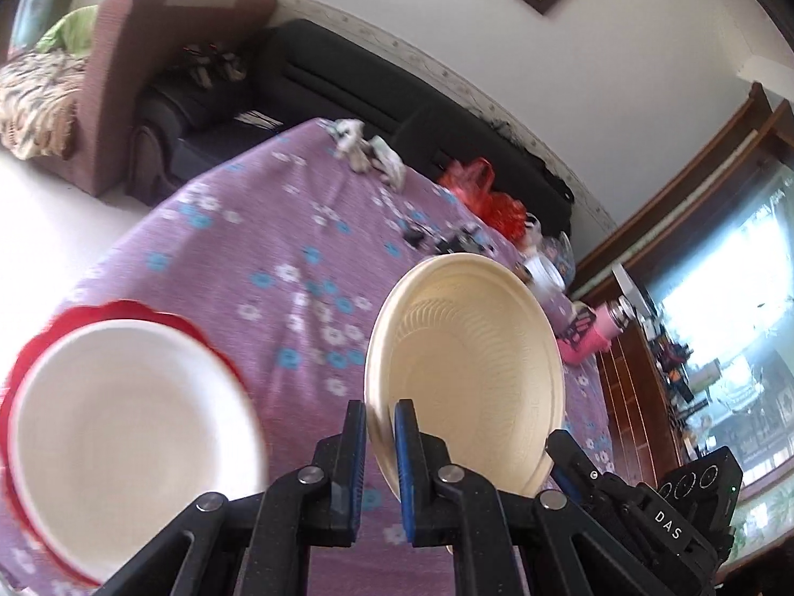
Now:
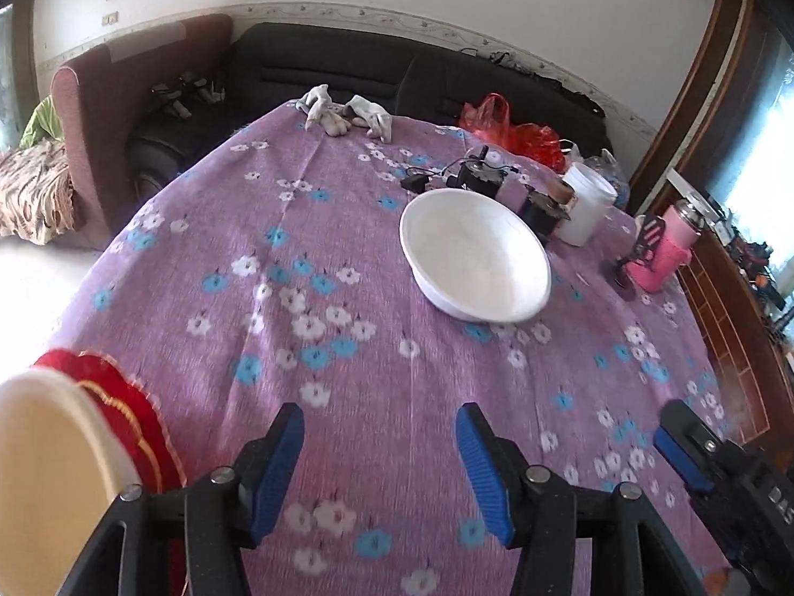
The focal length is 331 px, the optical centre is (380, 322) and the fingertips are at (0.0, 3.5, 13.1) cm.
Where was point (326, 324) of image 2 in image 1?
[345, 337]
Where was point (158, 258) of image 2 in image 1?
[212, 241]
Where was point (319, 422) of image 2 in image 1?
[337, 407]
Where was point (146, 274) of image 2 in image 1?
[201, 253]
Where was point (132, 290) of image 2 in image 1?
[187, 263]
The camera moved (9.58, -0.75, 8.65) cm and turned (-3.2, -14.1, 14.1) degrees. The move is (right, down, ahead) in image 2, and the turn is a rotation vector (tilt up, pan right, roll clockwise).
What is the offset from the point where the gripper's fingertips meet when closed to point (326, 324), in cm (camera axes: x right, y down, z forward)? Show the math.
Match in image 1: (345, 337)
Lens distortion: small
Without the rotation = (345, 337) rotated by (3.2, 14.1, -14.1) degrees = (429, 317)
Parallax in x = 429 - 326 = 103 px
Pixels from centre = 429 - 380 = 49 px
Depth = (focal length * move right - pixels from centre * move ahead) / parallax = (331 * 9.58 - 49 * 8.65) / 103 = (3170.98 - 423.85) / 103 = 2747.13 / 103 = 26.7 cm
Right of the camera = (x - centre x) * depth / focal length = (326 - 380) * 26.7 / 331 = -4.4 cm
Down from the camera = (y - centre y) * depth / focal length = (324 - 322) * 26.7 / 331 = 0.2 cm
From the fingertips = (right, down, depth) - fingertips = (-4.4, 0.2, 26.7) - (0.0, 3.5, 13.1) = (-4.4, -3.3, 13.6) cm
Would the fingertips close on that exact spot? no
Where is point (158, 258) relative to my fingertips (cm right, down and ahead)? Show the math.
Match in image 1: (212, 241)
Lens distortion: too large to triangulate
Estimated depth ~ 25.9 cm
Right of the camera ~ -21.2 cm
Down from the camera ~ -6.1 cm
From the fingertips = (right, down, depth) - fingertips = (-21.2, -6.1, 25.9) - (0.0, 3.5, 13.1) = (-21.2, -9.6, 12.8) cm
Would the fingertips close on that exact spot? no
